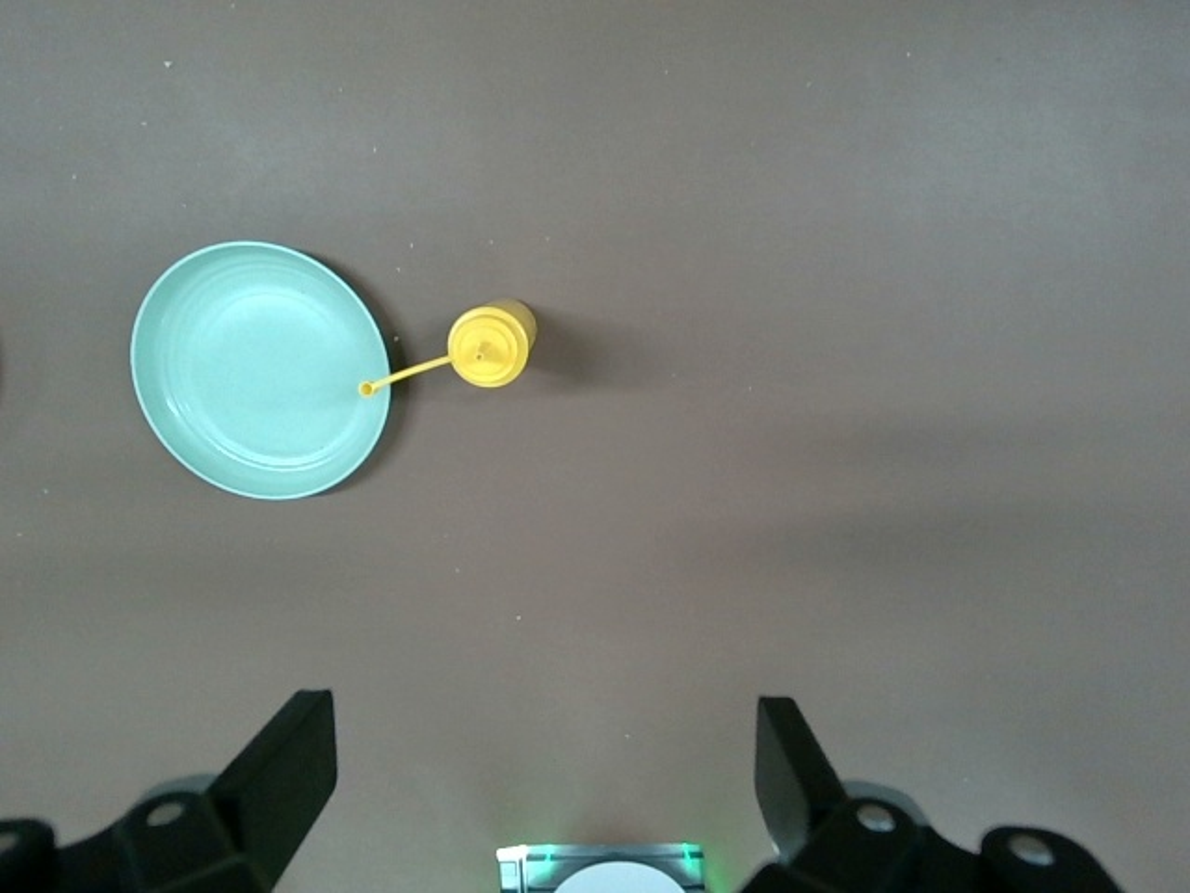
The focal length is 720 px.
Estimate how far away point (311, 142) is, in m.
0.528
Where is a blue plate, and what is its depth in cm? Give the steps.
Pixel: (257, 345)
Endpoints: (164, 274), (356, 466)
Apparent span = sqrt((356 - 164)^2 + (466 - 274)^2) = 272 px
Real span: about 19.8 cm
Depth = focal length * real span / apparent span = 720 * 19.8 / 272 = 52.4 cm
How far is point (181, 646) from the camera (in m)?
0.633
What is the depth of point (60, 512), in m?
0.603
